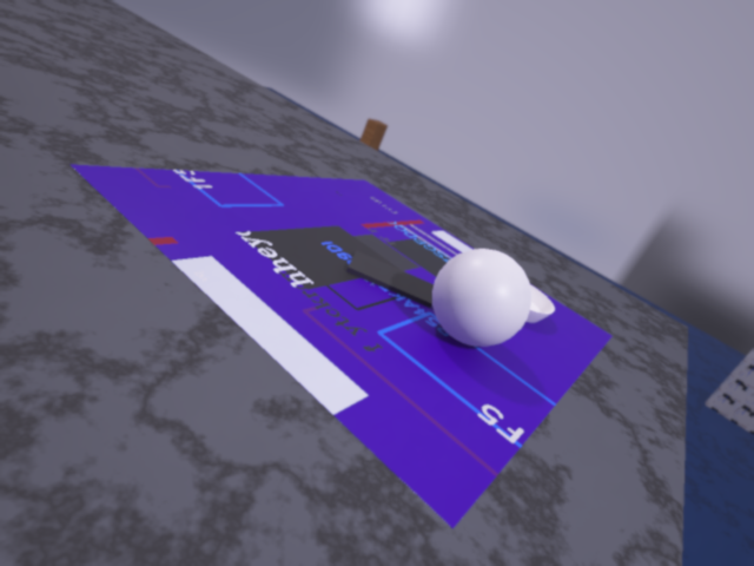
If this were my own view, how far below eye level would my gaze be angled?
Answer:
24°
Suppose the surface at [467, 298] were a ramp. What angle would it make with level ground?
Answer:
79°
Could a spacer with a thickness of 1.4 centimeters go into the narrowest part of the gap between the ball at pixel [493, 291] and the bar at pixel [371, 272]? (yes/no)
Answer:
no
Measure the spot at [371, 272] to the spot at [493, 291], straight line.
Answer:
9.0 centimeters
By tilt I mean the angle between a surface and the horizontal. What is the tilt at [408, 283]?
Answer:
0°
